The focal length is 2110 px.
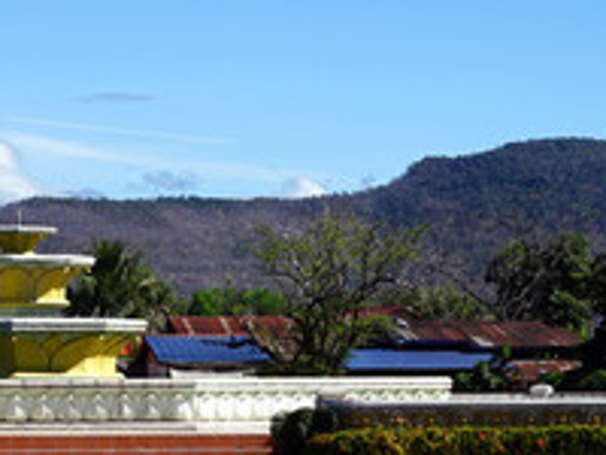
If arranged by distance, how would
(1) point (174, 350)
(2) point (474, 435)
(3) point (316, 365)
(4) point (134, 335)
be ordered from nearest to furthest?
(2) point (474, 435) → (4) point (134, 335) → (3) point (316, 365) → (1) point (174, 350)

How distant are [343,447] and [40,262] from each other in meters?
8.51

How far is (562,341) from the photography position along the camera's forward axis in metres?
65.6

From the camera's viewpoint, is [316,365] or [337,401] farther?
[316,365]

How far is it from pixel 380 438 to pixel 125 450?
3.29 meters

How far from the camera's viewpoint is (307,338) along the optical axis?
4552cm

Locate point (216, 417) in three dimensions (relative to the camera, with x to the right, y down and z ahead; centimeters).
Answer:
(-118, 259, 2897)

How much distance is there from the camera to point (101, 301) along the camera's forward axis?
223ft

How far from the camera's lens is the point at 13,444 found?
25797 mm

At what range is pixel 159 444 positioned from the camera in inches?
1024

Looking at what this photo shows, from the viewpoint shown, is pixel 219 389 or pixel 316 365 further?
pixel 316 365

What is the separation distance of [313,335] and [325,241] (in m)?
4.92

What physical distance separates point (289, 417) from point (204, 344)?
99.0 ft

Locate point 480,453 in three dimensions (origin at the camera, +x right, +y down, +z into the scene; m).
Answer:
(2.00, 2.58, 24.67)

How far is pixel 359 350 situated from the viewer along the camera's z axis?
55.1 meters

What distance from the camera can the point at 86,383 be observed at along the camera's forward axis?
2790 cm

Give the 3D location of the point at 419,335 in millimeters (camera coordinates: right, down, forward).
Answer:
(3354, 3141, 62667)

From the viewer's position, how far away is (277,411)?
29.9 meters

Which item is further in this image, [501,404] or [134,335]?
[134,335]

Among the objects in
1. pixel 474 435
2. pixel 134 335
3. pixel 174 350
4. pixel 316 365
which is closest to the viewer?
pixel 474 435

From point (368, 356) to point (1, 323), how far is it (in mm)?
25058

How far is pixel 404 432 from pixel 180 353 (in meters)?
29.2

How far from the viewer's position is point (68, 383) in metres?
27.9
